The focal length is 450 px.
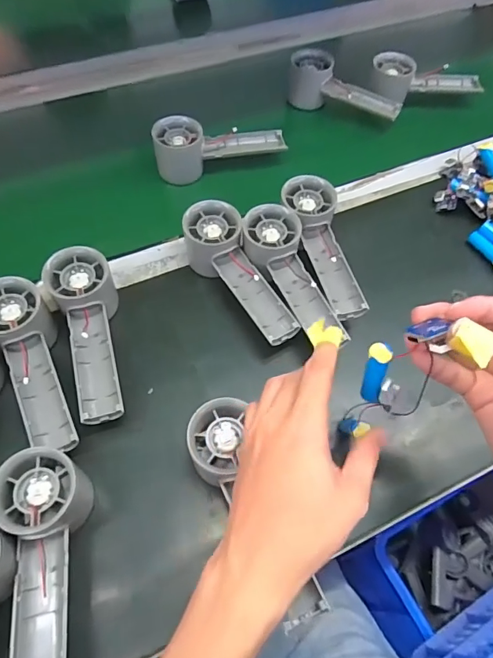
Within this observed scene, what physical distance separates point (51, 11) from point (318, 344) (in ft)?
3.406

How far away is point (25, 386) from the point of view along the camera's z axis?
1.230 feet

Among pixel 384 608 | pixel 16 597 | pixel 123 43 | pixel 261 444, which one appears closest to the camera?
pixel 261 444

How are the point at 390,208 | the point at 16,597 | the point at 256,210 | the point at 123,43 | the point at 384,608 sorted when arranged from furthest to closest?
the point at 123,43 > the point at 384,608 > the point at 390,208 > the point at 256,210 > the point at 16,597

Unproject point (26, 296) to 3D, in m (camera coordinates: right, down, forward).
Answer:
(-0.195, -0.029, 0.397)

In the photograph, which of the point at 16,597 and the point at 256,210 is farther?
the point at 256,210

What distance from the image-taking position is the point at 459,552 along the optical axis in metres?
0.881

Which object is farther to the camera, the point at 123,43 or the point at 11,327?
the point at 123,43

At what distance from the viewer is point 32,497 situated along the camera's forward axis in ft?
1.036

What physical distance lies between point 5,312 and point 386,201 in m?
0.423

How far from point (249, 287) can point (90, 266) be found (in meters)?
0.150

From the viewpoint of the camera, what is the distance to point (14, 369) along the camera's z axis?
37.7 cm

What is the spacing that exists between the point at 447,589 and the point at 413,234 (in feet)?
2.417

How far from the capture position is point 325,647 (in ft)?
1.563

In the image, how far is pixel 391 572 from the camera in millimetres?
686

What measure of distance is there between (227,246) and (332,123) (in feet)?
1.066

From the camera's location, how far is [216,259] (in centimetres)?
43.9

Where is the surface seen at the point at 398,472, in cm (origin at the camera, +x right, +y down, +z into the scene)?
(13.4, 12.6, 39.4)

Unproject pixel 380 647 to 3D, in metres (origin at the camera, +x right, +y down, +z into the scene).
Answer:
(0.150, 0.357, 0.502)

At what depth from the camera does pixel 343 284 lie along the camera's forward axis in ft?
1.434

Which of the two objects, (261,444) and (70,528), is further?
(70,528)

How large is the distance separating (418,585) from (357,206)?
2.432 feet

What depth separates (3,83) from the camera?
0.642 m
